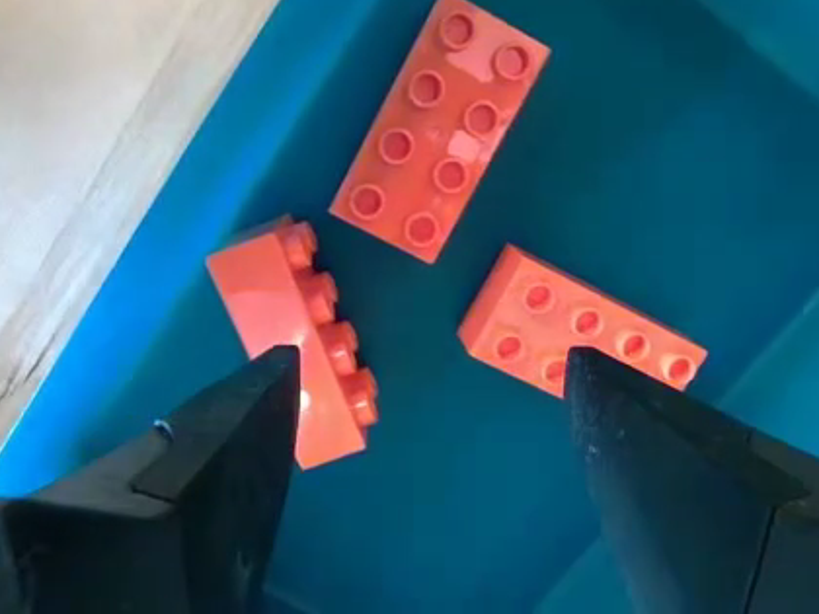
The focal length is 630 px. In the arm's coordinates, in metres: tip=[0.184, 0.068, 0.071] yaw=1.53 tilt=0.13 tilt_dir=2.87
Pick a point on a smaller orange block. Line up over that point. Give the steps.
Smaller orange block: at (279, 295)
Spot straight below the gripper: (411, 268)
Gap right in the image ≈ -0.036 m
Gap up in the image ≈ 0.001 m
Image right, in the arm's axes = (cos(yaw), sin(yaw)) = (cos(1.53), sin(1.53)) = (0.041, 0.999)
Image up, in the arm's axes = (-sin(yaw), cos(yaw)) = (-0.999, 0.041)
Move = gap right · image right + gap up · image up = -0.036 · (0.041, 0.999) + 0.001 · (-0.999, 0.041) = (-0.002, -0.036) m
Target = tip + move = (0.184, 0.068) + (-0.002, -0.036) = (0.182, 0.032) m
Distance to move = √((-0.002)² + (-0.036)²) = 0.036 m
Lined up before the move (within 0.02 m)? 0.036 ≥ 0.02, so no
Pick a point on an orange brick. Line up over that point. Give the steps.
Orange brick: at (474, 61)
Spot straight below the gripper: (411, 268)
Gap right in the image ≈ 0.015 m
Gap up in the image ≈ 0.059 m
Image right, in the arm's axes = (cos(yaw), sin(yaw)) = (cos(1.53), sin(1.53)) = (0.041, 0.999)
Image up, in the arm's axes = (-sin(yaw), cos(yaw)) = (-0.999, 0.041)
Move = gap right · image right + gap up · image up = 0.015 · (0.041, 0.999) + 0.059 · (-0.999, 0.041) = (-0.058, 0.017) m
Target = tip + move = (0.184, 0.068) + (-0.058, 0.017) = (0.126, 0.085) m
Distance to move = √((-0.058)² + 0.017²) = 0.060 m
Lined up before the move (within 0.02 m)? 0.060 ≥ 0.02, so no
